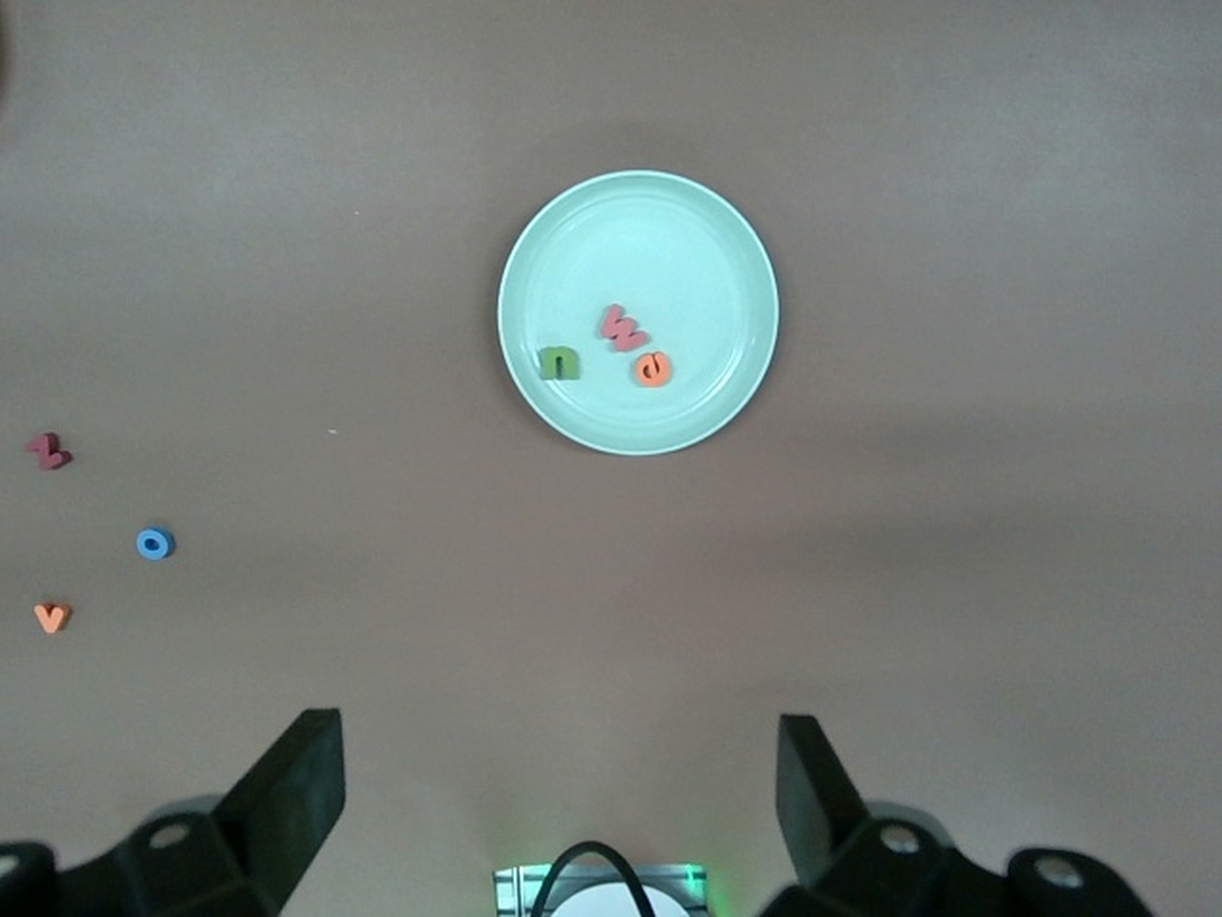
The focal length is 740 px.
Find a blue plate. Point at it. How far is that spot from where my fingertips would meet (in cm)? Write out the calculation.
Where the fingertips would meet: at (567, 730), depth ≈ 16.4 cm
Blue plate: at (646, 243), depth ≈ 52.7 cm
Ahead = object depth − fingertip depth = 52.7 − 16.4 = 36.3 cm
Right of the fingertips ≈ 3.3 cm
Down from the fingertips ≈ -21.5 cm
Distance = √(ahead² + right² + down²) = √(36.3² + 3.3² + (-21.5)²) = 42.3 cm
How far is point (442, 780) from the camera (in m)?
0.656
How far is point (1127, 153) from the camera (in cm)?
51.8
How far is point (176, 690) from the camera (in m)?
0.630
